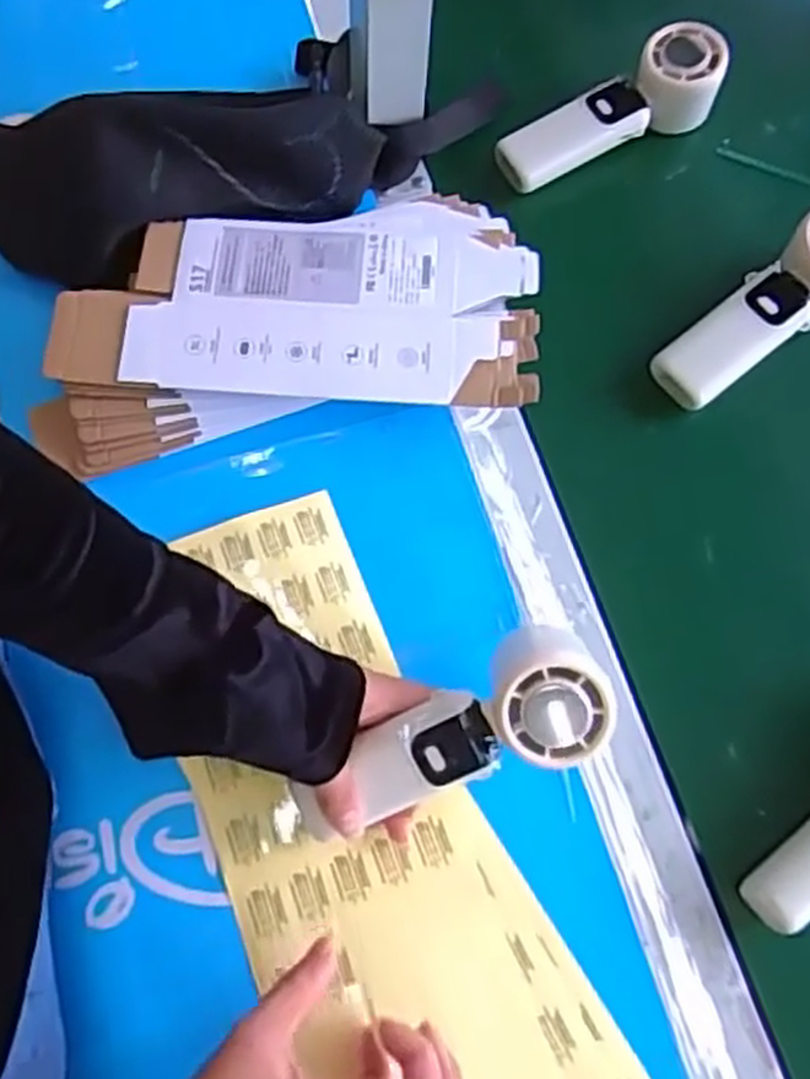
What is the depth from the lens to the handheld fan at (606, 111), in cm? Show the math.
Edge pixels: (513, 190), (727, 41)
Physical size across the view: about 18.5 cm
Size in the image = sqrt((727 - 513)^2 + (190 - 41)^2) = 261 px
Focal length: about 950 px
Distance from the camera = focal length * physical size / size in the image = 950 * 18.5 / 261 = 67.3 cm
